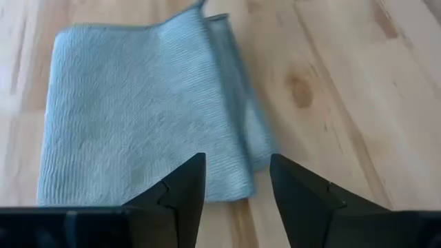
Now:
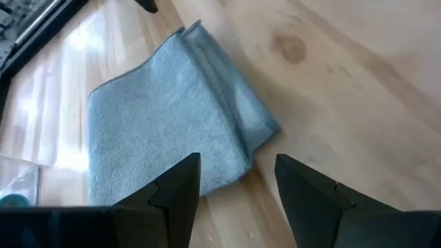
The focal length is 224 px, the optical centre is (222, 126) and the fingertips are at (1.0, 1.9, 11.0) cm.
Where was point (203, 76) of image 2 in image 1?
[220, 79]
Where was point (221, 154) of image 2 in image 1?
[225, 169]
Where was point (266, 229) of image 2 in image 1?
out of view
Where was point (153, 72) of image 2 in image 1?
[160, 43]
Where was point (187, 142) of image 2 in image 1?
[187, 140]
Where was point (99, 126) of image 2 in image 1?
[75, 74]
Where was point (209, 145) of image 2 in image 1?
[211, 154]
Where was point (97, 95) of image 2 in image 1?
[81, 33]
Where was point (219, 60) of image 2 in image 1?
[237, 70]
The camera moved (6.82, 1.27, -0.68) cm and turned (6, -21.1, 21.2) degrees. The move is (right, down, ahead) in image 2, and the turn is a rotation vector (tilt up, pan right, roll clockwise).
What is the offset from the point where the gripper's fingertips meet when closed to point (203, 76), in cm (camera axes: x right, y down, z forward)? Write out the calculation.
In image 1: (220, 79)
Lens distortion: small
Corrected for the turn = (220, 79) rotated by (-6, 21.1, -21.2) degrees = (290, 89)
Parallax in x = 290 - 203 = 87 px
Pixels from centre = 290 - 222 = 68 px
Depth = (focal length · move right - pixels from centre · move ahead) / parallax = (224 · 6.82 - 68 · (-0.68)) / 87 = (1527.68 - (-46.24)) / 87 = 1573.92 / 87 = 18.1 cm
Right of the camera = (x - centre x) · depth / focal length = (203 - 222) · 18.1 / 224 = -1.5 cm
Down from the camera = (y - centre y) · depth / focal length = (76 - 126) · 18.1 / 224 = -4.0 cm
Offset = (right, down, depth) - fingertips = (-1.5, -4.0, 18.1) - (1.0, 1.9, 11.0) = (-2.5, -5.9, 7.1) cm
Between the fingers? no
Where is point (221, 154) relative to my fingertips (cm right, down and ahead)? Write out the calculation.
In image 1: (225, 169)
Lens distortion: small
Corrected for the turn = (225, 169) rotated by (-6, 21.1, -21.2) degrees = (334, 178)
Parallax in x = 334 - 221 = 113 px
Pixels from centre = 334 - 222 = 112 px
Depth = (focal length · move right - pixels from centre · move ahead) / parallax = (224 · 6.82 - 112 · (-0.68)) / 113 = (1527.68 - (-76.16)) / 113 = 1603.84 / 113 = 14.2 cm
Right of the camera = (x - centre x) · depth / focal length = (221 - 222) · 14.2 / 224 = -0.1 cm
Down from the camera = (y - centre y) · depth / focal length = (154 - 126) · 14.2 / 224 = 1.8 cm
Offset = (right, down, depth) - fingertips = (-0.1, 1.8, 14.2) - (1.0, 1.9, 11.0) = (-1.1, -0.1, 3.2) cm
Between the fingers? no
